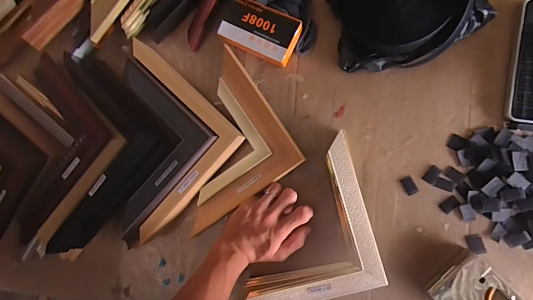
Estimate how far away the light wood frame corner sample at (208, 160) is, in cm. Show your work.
Edge pixels: (136, 38), (144, 244)
Actual size ≈ 28.6 cm
Size in pixels = sqrt((144 - 136)^2 + (244 - 38)^2) = 206 px
Focal length ≈ 320 px
Distance = focal length * actual size / size in pixels = 320 * 28.6 / 206 = 44.4 cm
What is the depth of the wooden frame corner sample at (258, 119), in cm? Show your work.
Edge pixels: (226, 44), (192, 236)
Actual size ≈ 28.4 cm
Size in pixels = sqrt((226 - 192)^2 + (236 - 44)^2) = 195 px
Distance = focal length * actual size / size in pixels = 320 * 28.4 / 195 = 46.6 cm
